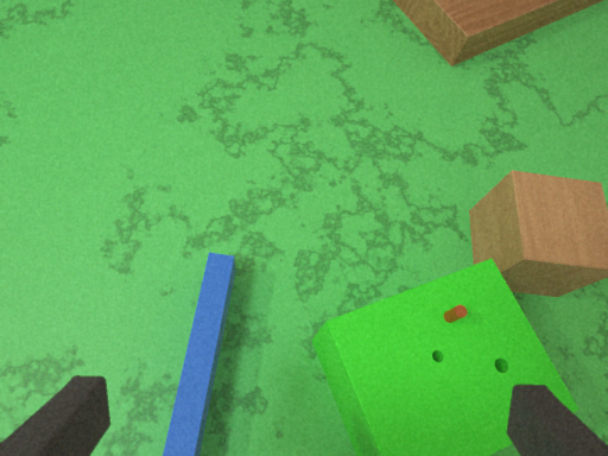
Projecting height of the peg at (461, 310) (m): 0.011
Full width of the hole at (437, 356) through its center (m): 0.005
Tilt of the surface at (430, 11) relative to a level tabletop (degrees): 90
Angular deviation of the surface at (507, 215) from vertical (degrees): 0
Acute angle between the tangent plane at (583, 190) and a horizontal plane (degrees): 0
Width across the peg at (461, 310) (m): 0.005
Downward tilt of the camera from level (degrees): 65
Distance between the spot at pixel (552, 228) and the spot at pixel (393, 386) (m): 0.107
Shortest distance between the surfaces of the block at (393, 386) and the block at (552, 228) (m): 0.014
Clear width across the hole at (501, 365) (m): 0.006
